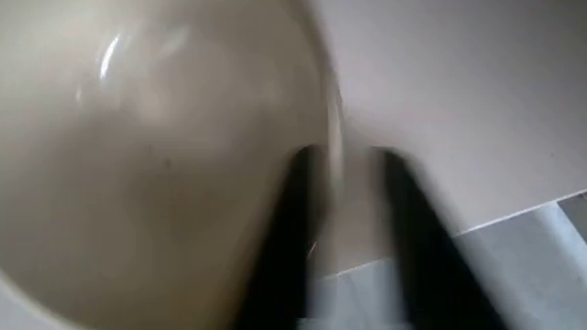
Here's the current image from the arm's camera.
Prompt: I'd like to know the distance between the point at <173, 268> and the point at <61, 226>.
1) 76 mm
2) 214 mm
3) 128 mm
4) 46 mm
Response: 4) 46 mm

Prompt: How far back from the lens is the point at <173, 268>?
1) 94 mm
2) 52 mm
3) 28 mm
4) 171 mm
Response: 4) 171 mm

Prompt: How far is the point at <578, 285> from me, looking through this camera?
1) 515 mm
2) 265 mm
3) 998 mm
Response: 1) 515 mm

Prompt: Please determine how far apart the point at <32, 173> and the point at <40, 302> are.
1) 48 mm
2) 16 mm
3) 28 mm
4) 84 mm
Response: 1) 48 mm

